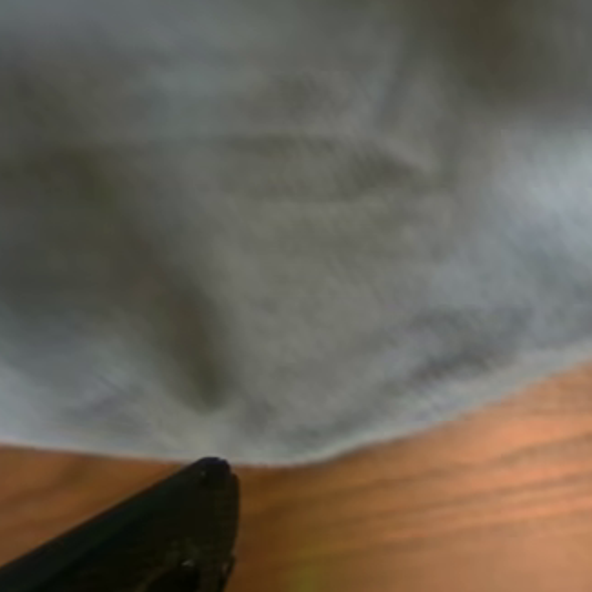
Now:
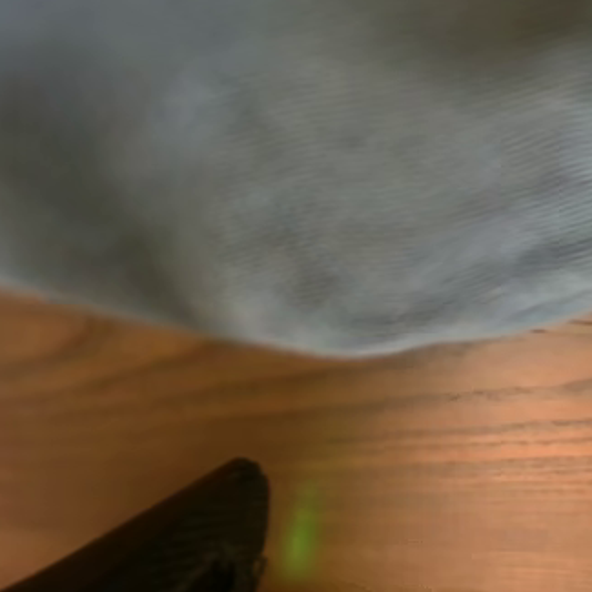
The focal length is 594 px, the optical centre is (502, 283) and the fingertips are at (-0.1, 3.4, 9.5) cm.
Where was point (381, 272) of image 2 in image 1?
[307, 399]
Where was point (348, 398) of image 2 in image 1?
[314, 492]
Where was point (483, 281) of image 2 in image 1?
[386, 395]
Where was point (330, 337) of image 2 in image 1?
[275, 451]
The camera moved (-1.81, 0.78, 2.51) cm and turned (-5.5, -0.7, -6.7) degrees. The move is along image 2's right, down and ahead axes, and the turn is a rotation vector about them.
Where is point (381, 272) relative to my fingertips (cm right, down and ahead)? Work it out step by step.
In image 1: (307, 399)
Lens distortion: small
Without the rotation = (307, 399) rotated by (5.5, 0.7, 6.7) degrees = (309, 318)
Disparity in x = 309 - 381 = -72 px
Pixels from centre = 309 - 502 = -193 px
Depth = (focal length * move right - pixels from centre * move ahead) / disparity = (594 * (-1.81) - (-193) * 2.51) / (-72) = (-1075.14 - (-484.43)) / (-72) = -590.71 / (-72) = 8.2 cm
Right of the camera = (x - centre x) * depth / focal length = (381 - 502) * 8.2 / 594 = -1.7 cm
Down from the camera = (y - centre y) * depth / focal length = (272 - 283) * 8.2 / 594 = -0.2 cm
Offset = (right, down, depth) - fingertips = (-1.7, -0.2, 8.2) - (-0.1, 3.4, 9.5) = (-1.6, -3.6, -1.3) cm
If I closed now, would that point be between the fingertips? no
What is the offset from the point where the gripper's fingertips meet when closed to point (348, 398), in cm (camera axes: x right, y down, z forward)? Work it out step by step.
In image 1: (314, 492)
Lens distortion: small
Without the rotation = (314, 492) rotated by (5.5, 0.7, 6.7) degrees = (308, 407)
Disparity in x = 308 - 348 = -40 px
Pixels from centre = 308 - 502 = -194 px
Depth = (focal length * move right - pixels from centre * move ahead) / disparity = (594 * (-1.81) - (-194) * 2.51) / (-40) = (-1075.14 - (-486.94)) / (-40) = -588.2 / (-40) = 14.7 cm
Right of the camera = (x - centre x) * depth / focal length = (348 - 502) * 14.7 / 594 = -3.8 cm
Down from the camera = (y - centre y) * depth / focal length = (398 - 283) * 14.7 / 594 = 2.8 cm
Offset = (right, down, depth) - fingertips = (-3.8, 2.8, 14.7) - (-0.1, 3.4, 9.5) = (-3.7, -0.6, 5.2) cm
If I closed now, would that point be between the fingertips? no
